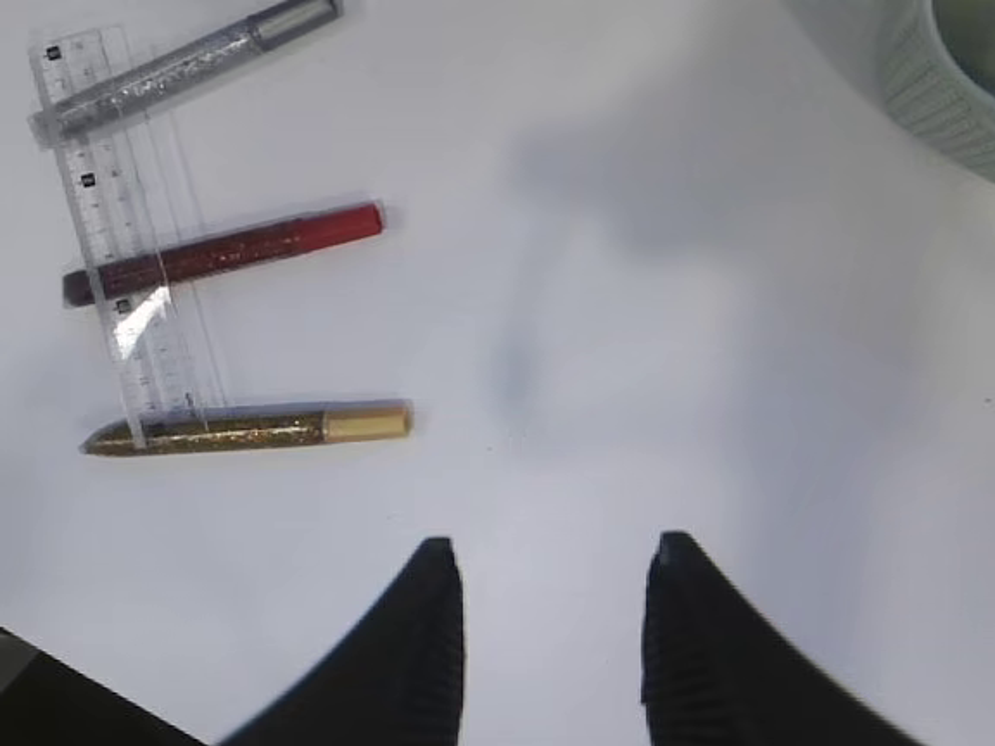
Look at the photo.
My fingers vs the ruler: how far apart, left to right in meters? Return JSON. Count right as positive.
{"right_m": -0.165}
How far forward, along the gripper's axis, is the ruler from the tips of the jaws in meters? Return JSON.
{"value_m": 0.249}
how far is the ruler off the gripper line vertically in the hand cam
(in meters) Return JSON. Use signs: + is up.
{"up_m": 0.008}
